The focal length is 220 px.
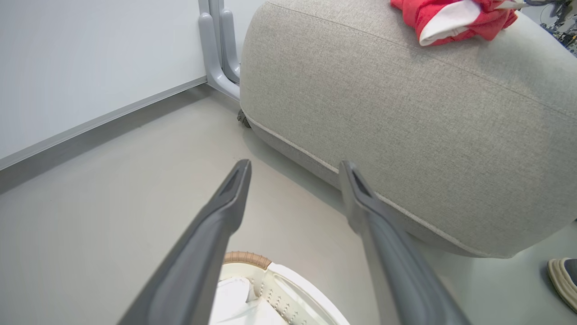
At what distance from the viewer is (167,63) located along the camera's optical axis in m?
0.521

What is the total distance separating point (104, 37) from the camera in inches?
15.55

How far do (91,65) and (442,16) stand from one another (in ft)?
1.862

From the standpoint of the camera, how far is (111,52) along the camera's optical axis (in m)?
0.417

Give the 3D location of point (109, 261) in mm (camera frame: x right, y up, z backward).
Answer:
(-291, -174, -340)

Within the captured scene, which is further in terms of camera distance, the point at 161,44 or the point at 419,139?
the point at 161,44

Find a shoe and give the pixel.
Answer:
[563, 279]

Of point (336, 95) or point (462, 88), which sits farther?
point (336, 95)

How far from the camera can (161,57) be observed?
50.2 cm

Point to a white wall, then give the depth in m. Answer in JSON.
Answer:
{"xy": [90, 67], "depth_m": 0.401}

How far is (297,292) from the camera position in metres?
0.230

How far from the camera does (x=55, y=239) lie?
34.8 cm

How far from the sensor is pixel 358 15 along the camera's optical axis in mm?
296

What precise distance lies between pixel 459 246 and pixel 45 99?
0.741m

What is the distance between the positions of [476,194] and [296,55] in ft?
1.006

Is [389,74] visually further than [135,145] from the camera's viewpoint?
No

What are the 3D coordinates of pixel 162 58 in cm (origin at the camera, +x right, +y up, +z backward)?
(-29.7, 22.4, -50.5)

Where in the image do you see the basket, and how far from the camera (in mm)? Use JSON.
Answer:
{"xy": [288, 294], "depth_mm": 236}

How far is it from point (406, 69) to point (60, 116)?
1.954ft

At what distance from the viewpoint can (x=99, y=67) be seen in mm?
413
